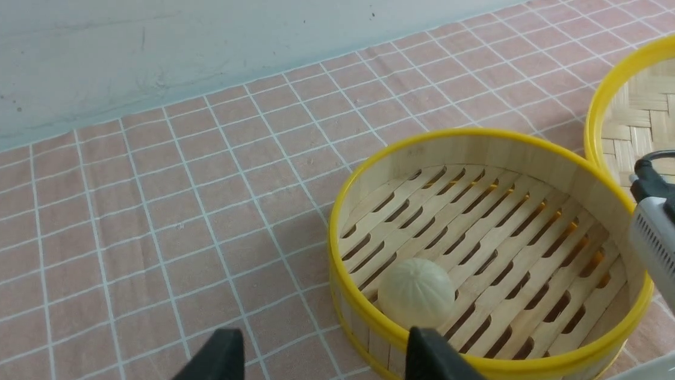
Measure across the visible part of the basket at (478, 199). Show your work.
Actual span ≈ 21.4 cm
Edges: (329, 239), (652, 292)
Apparent span = sqrt((652 - 329)^2 + (292 - 239)^2) = 327 px
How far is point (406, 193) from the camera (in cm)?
47.1
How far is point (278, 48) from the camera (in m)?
0.638
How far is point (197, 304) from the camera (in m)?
0.439
